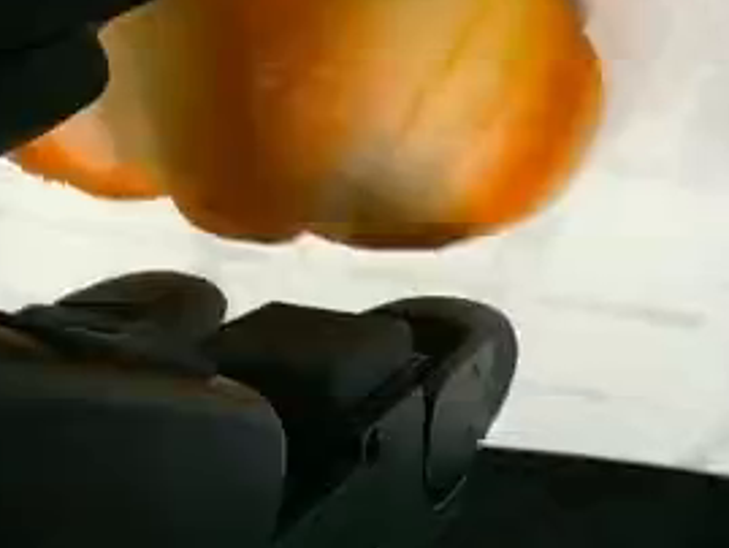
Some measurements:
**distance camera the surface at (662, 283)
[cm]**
27.5 centimeters.

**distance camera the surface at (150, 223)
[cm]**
30.2 centimeters.

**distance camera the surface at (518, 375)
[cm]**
37.2 centimeters.

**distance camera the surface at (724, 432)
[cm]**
39.7 centimeters.

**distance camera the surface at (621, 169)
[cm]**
21.9 centimeters.

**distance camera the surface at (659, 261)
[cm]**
26.2 centimeters.

